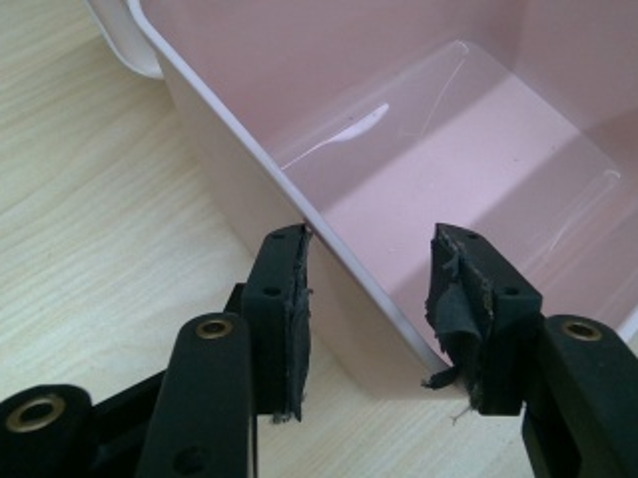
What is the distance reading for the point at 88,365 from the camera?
0.665 ft

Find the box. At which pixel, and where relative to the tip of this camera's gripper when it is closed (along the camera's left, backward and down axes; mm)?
[467, 170], offset (-74, -137, -48)

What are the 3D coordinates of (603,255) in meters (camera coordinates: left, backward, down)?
(-0.157, -0.233, 0.009)

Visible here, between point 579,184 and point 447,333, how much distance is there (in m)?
0.222

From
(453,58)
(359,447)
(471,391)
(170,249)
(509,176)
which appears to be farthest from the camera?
(453,58)

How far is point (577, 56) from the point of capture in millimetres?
242

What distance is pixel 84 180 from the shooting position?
9.38 inches

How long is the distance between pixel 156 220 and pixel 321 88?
0.115 m

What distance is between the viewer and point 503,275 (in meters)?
0.078

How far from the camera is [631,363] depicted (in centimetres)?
6.0

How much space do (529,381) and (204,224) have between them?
0.190 meters

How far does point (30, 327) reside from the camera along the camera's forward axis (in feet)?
0.683

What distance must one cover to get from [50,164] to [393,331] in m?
0.234

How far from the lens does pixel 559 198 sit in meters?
0.246

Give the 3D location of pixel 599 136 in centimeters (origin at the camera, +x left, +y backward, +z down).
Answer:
(-17.1, -25.6, -6.2)

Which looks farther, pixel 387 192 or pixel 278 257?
pixel 387 192

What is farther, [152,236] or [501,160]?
[501,160]

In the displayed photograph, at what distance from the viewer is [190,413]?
0.176 ft
